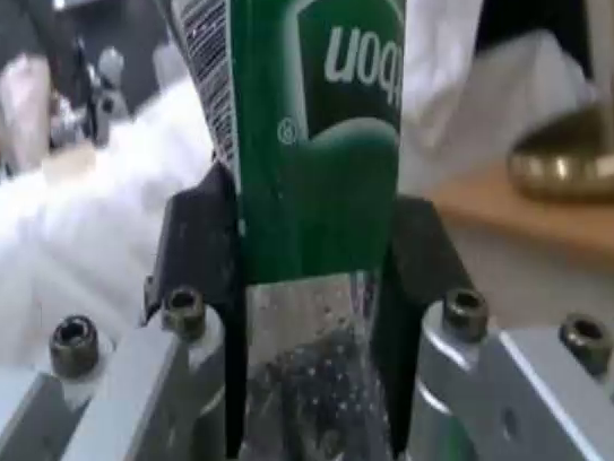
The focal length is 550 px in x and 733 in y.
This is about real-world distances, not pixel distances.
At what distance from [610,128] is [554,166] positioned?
8.5cm

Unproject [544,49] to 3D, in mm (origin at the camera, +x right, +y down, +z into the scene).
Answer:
(358, -210, 876)

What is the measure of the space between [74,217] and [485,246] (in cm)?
45.9

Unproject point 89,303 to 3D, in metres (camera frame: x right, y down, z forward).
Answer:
(-0.249, 0.063, 0.608)

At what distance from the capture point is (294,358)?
10.8 centimetres

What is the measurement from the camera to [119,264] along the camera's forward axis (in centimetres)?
62.2

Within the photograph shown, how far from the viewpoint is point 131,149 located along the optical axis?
0.69m

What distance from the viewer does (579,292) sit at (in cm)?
47.4

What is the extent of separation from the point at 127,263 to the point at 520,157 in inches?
17.11

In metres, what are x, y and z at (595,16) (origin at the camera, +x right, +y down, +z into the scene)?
(0.434, -0.246, 0.879)

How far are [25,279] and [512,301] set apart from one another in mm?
518

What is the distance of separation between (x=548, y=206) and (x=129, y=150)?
1.585 feet

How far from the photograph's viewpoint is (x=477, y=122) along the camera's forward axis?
0.82 m

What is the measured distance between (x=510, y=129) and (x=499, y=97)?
0.04 metres

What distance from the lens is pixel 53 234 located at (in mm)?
617

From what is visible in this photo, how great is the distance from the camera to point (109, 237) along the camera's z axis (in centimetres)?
62.8

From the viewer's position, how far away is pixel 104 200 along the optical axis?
647 mm

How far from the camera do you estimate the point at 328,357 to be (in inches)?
4.30
